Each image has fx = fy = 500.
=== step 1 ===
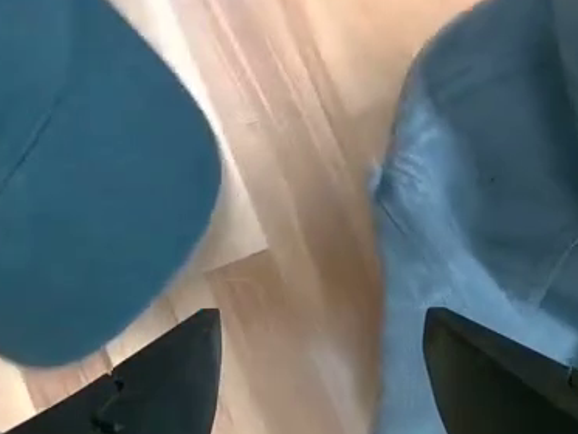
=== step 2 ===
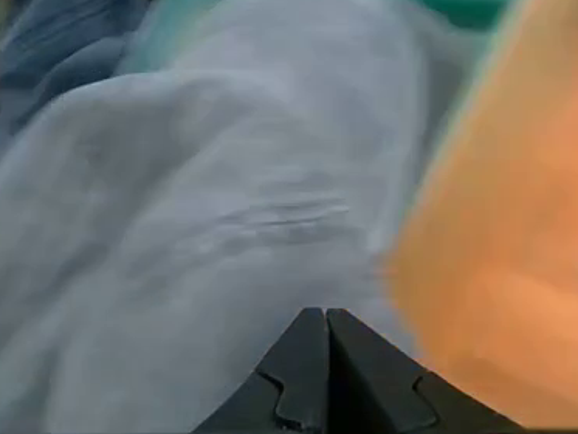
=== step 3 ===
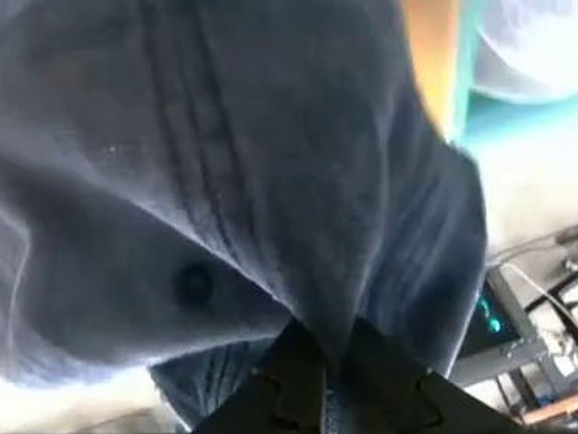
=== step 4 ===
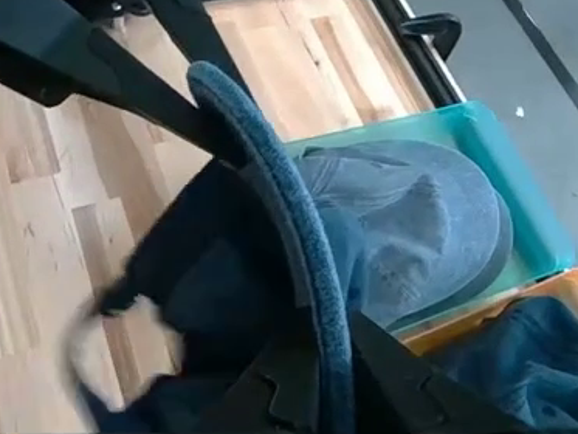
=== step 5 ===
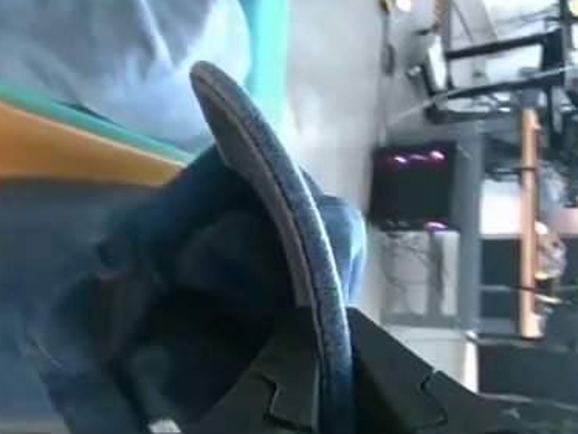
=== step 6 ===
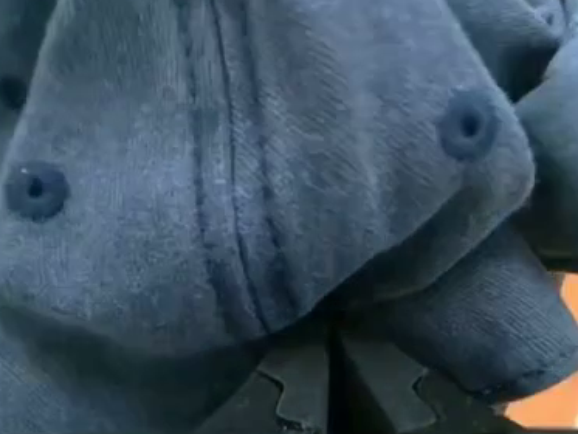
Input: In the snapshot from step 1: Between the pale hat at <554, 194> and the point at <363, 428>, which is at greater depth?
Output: The point at <363, 428>.
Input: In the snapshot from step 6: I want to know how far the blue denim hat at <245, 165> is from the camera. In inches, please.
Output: About 3.5 in.
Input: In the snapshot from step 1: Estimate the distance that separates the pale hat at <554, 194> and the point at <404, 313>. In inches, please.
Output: About 3.2 in.
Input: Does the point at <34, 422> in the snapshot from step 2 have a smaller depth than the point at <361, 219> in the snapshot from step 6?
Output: Nope.
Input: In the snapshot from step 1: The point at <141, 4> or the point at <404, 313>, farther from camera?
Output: The point at <141, 4>.
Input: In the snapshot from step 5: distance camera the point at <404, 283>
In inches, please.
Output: About 122.4 in.
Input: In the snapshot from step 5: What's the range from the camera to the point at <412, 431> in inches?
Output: About 2.3 in.
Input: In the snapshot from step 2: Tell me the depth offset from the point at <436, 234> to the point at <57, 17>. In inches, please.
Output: About 7.6 in.
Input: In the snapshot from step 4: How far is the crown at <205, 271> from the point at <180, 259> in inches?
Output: About 0.4 in.
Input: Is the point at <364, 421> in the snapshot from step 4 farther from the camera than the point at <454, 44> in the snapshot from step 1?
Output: Nope.
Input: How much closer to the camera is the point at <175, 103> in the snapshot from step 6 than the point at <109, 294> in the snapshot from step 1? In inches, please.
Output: 4.0 in.
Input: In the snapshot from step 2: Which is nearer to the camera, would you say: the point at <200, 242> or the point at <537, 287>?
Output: The point at <200, 242>.
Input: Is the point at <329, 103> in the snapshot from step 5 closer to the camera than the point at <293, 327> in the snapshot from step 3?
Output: Nope.
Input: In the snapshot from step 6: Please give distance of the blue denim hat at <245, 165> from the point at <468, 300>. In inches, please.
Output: About 1.9 in.
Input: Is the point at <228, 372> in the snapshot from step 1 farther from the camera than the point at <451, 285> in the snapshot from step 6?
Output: Yep.
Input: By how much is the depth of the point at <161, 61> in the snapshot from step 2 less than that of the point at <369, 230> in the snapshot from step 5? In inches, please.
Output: 102.0 in.
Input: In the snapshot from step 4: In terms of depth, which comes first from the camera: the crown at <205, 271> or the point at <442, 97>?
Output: The crown at <205, 271>.
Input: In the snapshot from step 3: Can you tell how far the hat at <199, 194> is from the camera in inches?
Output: About 3.3 in.
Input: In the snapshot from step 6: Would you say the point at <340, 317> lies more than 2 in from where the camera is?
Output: Yep.
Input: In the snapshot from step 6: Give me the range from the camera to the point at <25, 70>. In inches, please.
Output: About 4.4 in.
